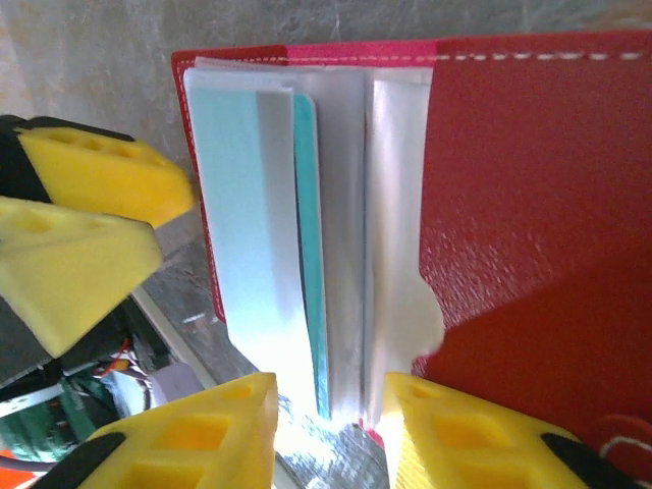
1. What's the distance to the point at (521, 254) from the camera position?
Approximately 6.2 cm.
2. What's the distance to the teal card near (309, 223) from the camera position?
Approximately 8.7 cm.
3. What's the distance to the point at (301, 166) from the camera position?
Approximately 8.2 cm.
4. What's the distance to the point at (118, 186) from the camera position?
Approximately 15.3 cm.
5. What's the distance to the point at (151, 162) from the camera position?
Approximately 15.3 cm.
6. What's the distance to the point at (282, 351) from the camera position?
Approximately 11.5 cm.
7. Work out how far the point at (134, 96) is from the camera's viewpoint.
Roughly 18.9 cm.
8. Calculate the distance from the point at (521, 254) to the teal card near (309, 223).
I'd say 4.3 cm.
